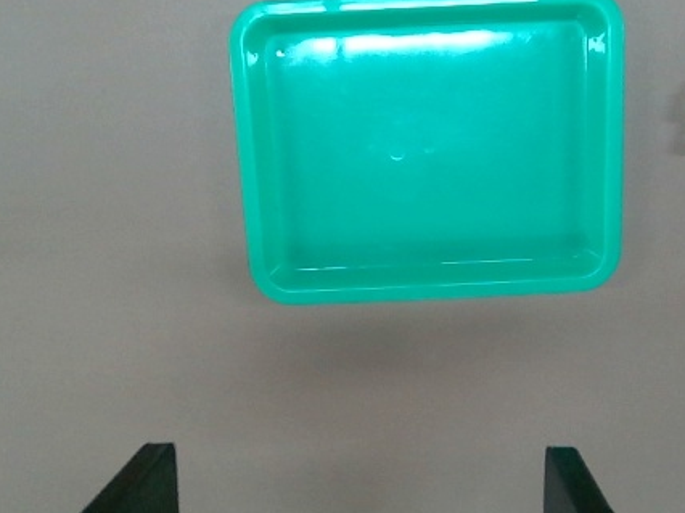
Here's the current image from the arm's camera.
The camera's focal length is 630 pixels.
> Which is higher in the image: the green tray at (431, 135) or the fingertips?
the green tray at (431, 135)
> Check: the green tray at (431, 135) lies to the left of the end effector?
no
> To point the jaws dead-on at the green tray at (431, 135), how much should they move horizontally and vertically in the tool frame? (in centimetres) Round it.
4 cm to the right and 11 cm up
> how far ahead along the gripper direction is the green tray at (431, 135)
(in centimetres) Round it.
42 cm
